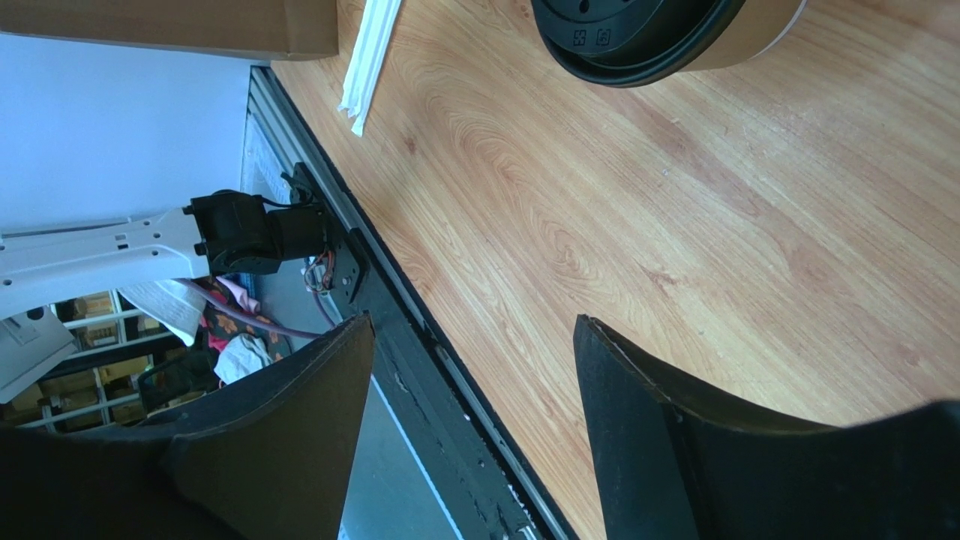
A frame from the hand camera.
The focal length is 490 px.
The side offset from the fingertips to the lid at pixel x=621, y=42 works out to 5 centimetres to the right.
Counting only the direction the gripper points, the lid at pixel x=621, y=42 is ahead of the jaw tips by 8 centimetres.
